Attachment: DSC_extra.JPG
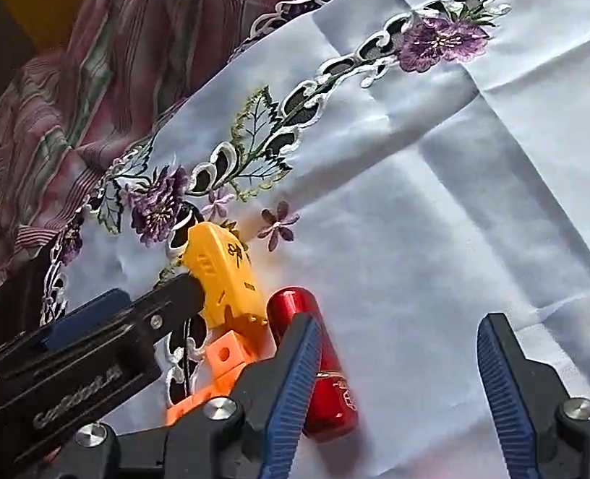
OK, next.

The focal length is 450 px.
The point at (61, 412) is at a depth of 11.1 cm.
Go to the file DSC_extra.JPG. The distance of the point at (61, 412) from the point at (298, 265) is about 15.1 cm.
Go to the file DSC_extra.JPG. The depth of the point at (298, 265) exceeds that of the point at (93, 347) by 11.0 cm.
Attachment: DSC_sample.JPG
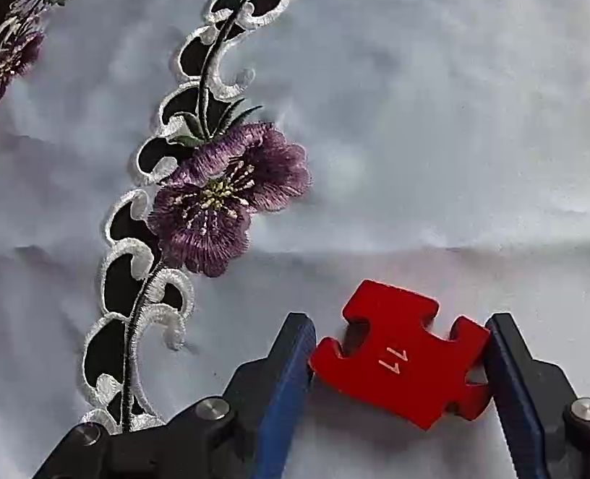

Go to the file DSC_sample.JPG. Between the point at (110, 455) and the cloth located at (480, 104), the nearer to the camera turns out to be the point at (110, 455).
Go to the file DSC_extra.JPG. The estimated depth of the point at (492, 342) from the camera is 9.7 cm.
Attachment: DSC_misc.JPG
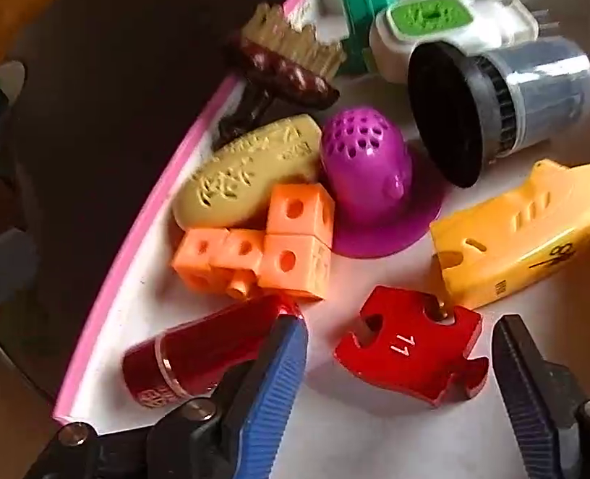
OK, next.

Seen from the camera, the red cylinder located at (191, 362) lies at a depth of 14.8 cm.
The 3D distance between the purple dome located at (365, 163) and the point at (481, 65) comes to 5.4 cm.
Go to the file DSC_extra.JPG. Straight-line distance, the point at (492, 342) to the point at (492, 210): 10.6 cm.
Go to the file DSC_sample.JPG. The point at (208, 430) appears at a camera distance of 7.9 cm.
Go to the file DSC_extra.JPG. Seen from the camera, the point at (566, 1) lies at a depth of 20.6 cm.
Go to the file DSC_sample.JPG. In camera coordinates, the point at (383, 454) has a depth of 11.5 cm.
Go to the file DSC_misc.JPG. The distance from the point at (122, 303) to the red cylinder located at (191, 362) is 4.9 cm.
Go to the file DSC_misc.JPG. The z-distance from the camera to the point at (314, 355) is 15.8 cm.
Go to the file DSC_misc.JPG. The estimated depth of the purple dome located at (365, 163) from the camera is 14.9 cm.
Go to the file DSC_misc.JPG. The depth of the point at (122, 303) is 17.7 cm.
